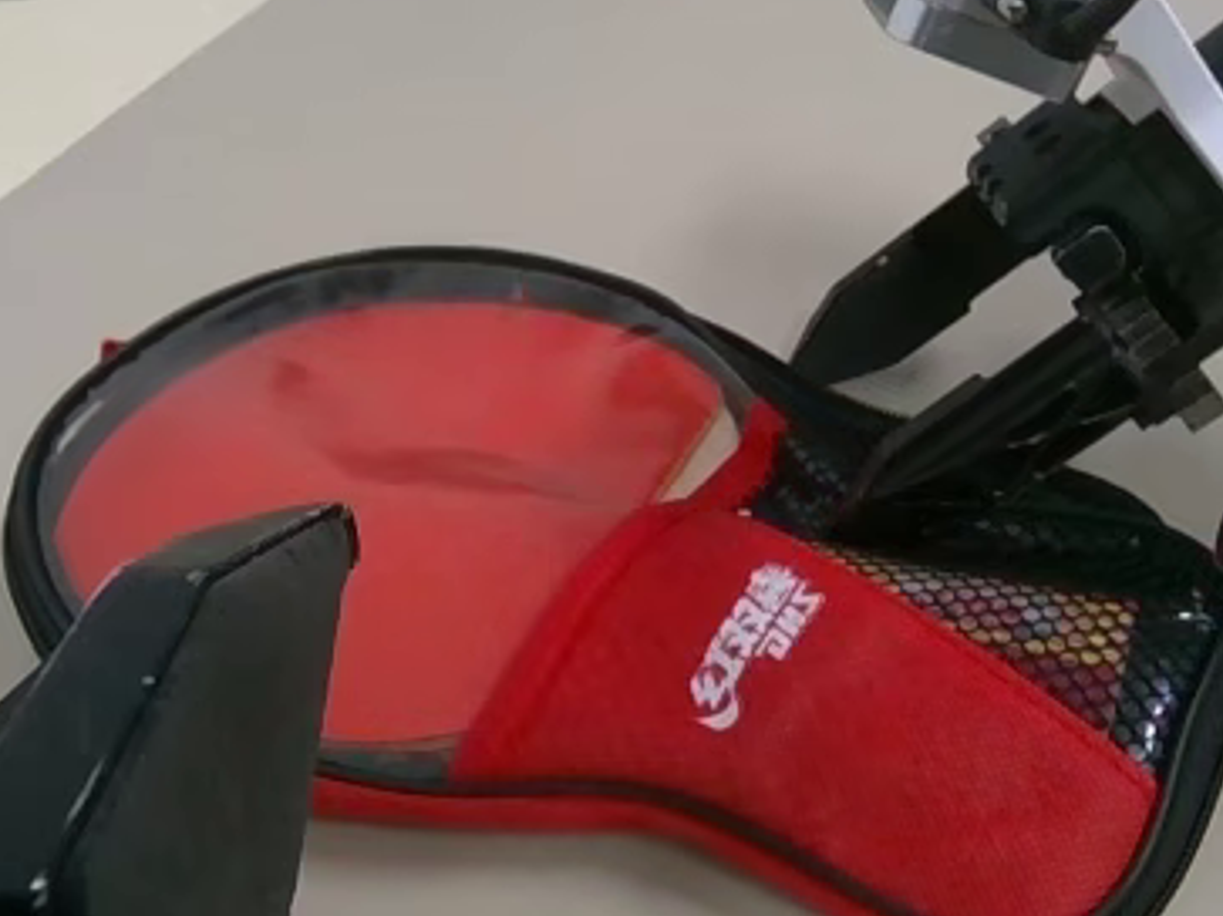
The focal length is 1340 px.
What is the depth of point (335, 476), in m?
0.336
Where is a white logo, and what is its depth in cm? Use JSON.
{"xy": [753, 631], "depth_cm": 26.2}
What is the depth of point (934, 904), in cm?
22.9
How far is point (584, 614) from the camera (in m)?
0.272
